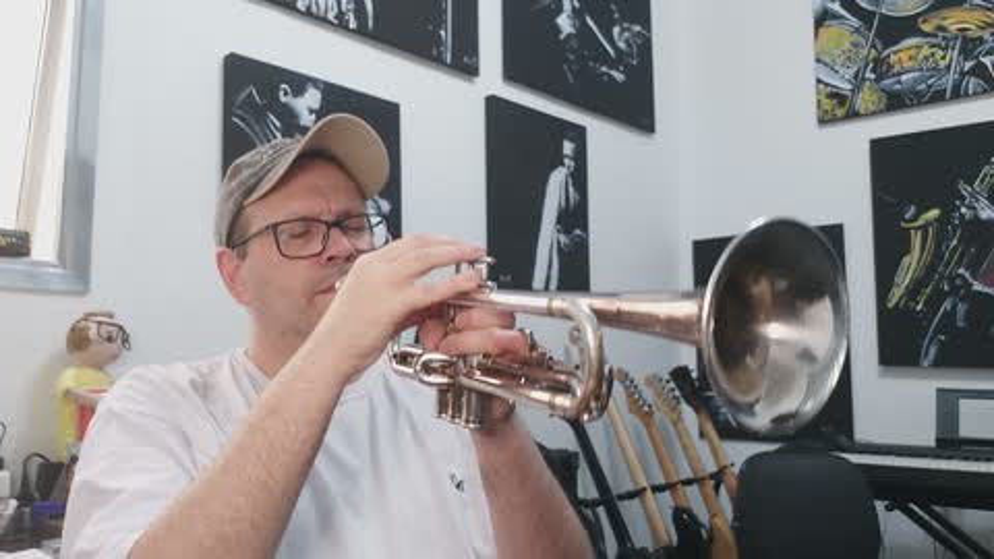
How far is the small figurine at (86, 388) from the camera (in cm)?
160.4
